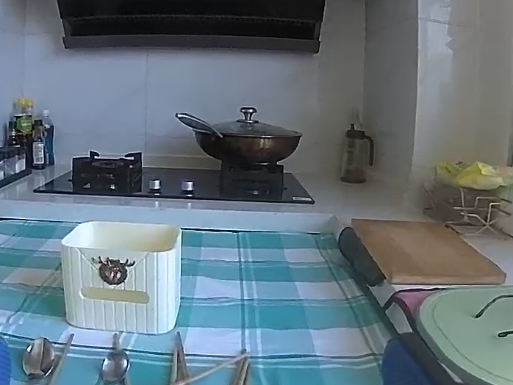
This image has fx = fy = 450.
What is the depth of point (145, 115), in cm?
158.8
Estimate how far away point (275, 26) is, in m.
1.382
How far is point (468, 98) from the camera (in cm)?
102.4
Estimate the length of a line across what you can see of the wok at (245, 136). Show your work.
Real span ≈ 29.8 cm
Opposite edges: (197, 141), (299, 132)
Span in pixels = √((299 - 197)² + (141 - 132)²) = 102 px
